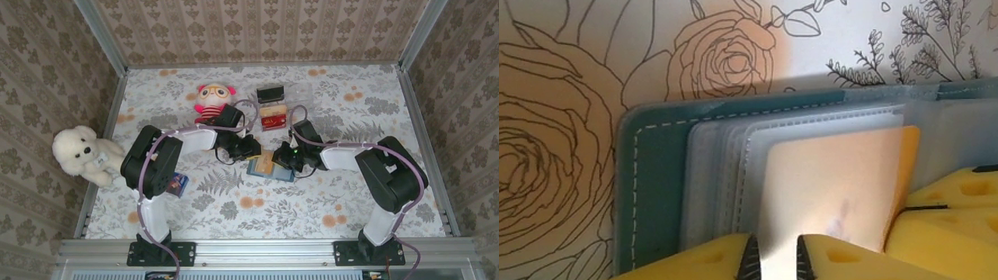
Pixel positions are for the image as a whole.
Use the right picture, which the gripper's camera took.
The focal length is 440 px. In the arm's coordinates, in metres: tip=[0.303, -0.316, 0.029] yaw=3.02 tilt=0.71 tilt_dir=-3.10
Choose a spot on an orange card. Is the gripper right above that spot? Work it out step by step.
Orange card: at (837, 195)
Going straight down, the gripper lands at: (754, 236)
Error right in the image ≈ 0.025 m
Error up in the image ≈ 0.001 m
Image right, in the arm's axes = (cos(yaw), sin(yaw)) = (cos(3.02), sin(3.02)) = (-0.993, 0.121)
Image up, in the arm's axes = (-sin(yaw), cos(yaw)) = (-0.121, -0.993)
Move = error right × image right + error up × image up = 0.025 × (-0.993, 0.121) + 0.001 × (-0.121, -0.993) = (-0.025, 0.002) m
Goal = tip + move = (0.303, -0.316) + (-0.025, 0.002) = (0.278, -0.314) m
Distance to move = √((-0.025)² + 0.002²) = 0.025 m
Lined up (within 0.02 m)? 0.025 ≥ 0.02, so no
